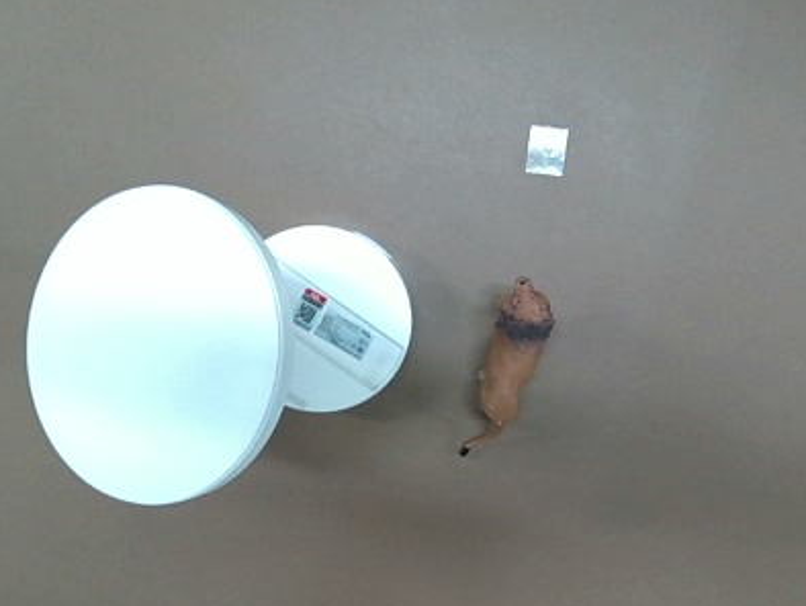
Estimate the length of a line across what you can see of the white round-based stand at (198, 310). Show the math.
Physical span ≈ 10.2 cm
Edge pixels: (128, 190), (271, 436)
Apparent span = sqrt((271 - 128)^2 + (436 - 190)^2) = 285 px
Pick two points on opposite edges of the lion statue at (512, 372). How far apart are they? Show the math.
Physical span ≈ 3.1 cm
Edge pixels: (483, 363), (532, 378)
Apparent span = sqrt((532 - 483)^2 + (378 - 363)^2) = 51 px
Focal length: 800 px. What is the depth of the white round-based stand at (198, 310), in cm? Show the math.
Distance from the camera = focal length * physical span / apparent span = 800 * 10.2 / 285 = 28.6 cm
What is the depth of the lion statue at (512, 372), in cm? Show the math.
Distance from the camera = focal length * physical span / apparent span = 800 * 3.1 / 51 = 48.6 cm
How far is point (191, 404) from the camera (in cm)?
28.1
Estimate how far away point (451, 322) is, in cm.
52.9
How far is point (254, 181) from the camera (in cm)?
51.2
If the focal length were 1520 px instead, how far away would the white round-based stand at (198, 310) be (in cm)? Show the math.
Distance from the camera = focal length * physical span / apparent span = 1520 * 10.2 / 285 = 54.4 cm
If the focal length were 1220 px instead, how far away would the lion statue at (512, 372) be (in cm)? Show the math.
Distance from the camera = focal length * physical span / apparent span = 1220 * 3.1 / 51 = 74.2 cm
